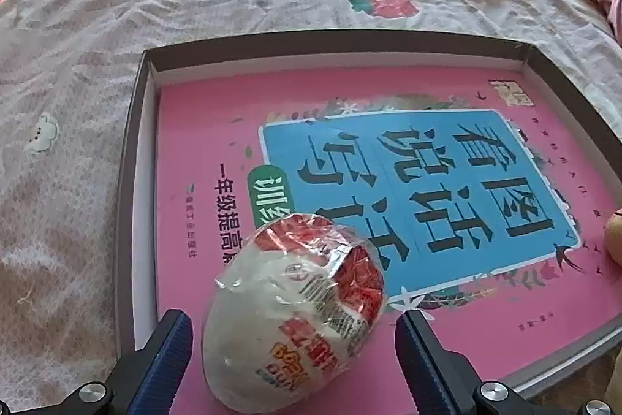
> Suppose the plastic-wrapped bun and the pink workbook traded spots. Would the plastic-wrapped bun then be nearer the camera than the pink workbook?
No.
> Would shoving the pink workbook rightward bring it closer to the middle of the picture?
Yes.
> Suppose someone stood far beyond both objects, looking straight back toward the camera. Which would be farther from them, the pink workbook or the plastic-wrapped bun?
The plastic-wrapped bun.
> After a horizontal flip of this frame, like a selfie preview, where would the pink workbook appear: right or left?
Right.
